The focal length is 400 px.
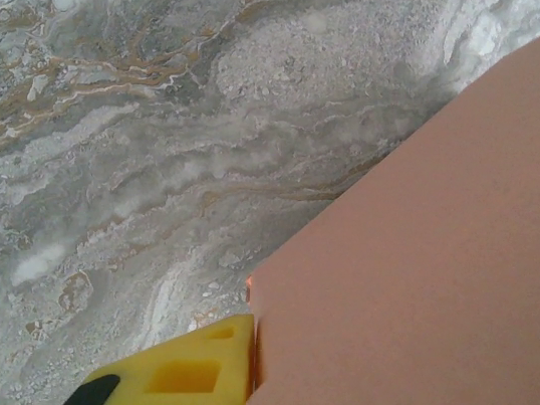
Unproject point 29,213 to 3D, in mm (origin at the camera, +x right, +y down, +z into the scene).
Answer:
(-131, 6, 210)

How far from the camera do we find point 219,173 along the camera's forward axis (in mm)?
211

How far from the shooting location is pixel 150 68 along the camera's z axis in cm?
21.3

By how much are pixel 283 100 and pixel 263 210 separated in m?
0.06

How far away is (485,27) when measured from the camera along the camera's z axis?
215 mm

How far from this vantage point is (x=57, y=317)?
0.683 ft

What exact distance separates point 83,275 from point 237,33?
6.14 inches

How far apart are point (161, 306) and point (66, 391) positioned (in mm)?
67

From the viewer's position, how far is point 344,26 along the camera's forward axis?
0.21m

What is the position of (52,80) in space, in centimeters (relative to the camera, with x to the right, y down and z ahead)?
(-12.1, -6.8, 21.2)

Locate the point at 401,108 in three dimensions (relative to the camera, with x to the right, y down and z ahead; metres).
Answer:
(0.071, -0.051, 0.213)

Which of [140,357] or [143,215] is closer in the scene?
[140,357]

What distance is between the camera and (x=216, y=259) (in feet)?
0.69

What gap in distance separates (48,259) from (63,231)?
0.056 feet

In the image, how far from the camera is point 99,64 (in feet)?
0.70

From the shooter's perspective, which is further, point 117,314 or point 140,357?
point 117,314

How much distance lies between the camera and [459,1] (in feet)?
0.71

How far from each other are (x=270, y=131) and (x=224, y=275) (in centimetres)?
8.1

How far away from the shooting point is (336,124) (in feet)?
0.70

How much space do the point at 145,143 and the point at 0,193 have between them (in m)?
0.08
